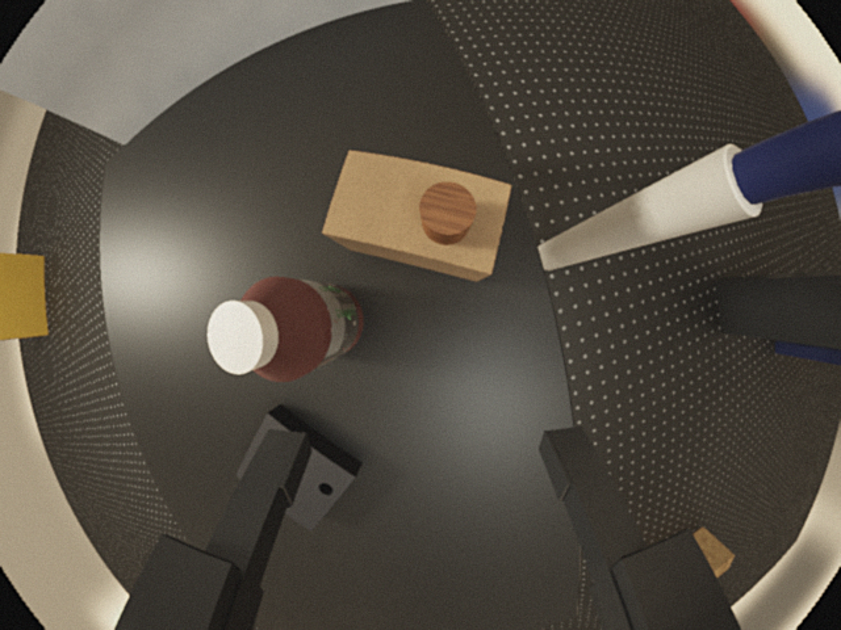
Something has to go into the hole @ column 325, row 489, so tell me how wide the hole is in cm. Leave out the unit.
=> 1.3
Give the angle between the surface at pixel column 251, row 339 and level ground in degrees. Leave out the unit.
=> 0
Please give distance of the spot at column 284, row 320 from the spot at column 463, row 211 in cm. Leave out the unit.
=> 9.5
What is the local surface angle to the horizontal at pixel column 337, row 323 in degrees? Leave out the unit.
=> 90
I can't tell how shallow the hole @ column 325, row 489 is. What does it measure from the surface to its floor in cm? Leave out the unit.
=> 1.3
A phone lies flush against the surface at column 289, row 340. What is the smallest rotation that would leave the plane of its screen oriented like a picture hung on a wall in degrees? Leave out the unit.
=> 32
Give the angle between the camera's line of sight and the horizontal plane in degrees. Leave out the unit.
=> 86
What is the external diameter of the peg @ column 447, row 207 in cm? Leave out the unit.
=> 2.6
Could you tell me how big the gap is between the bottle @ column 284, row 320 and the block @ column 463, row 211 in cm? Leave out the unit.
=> 2.9
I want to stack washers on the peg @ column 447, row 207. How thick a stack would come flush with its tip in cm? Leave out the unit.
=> 2.6
